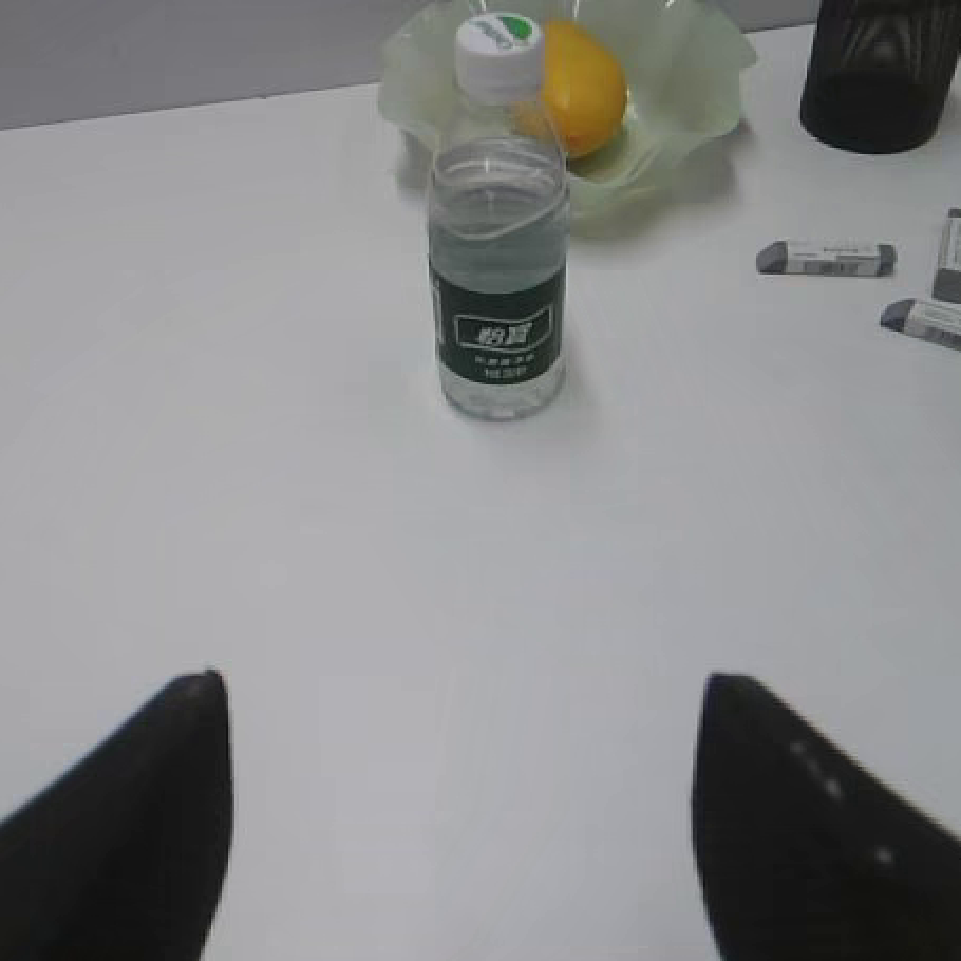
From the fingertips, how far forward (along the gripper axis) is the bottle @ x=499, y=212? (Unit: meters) 0.313 meters
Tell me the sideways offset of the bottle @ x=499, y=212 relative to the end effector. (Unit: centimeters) Right: 2.0 centimeters
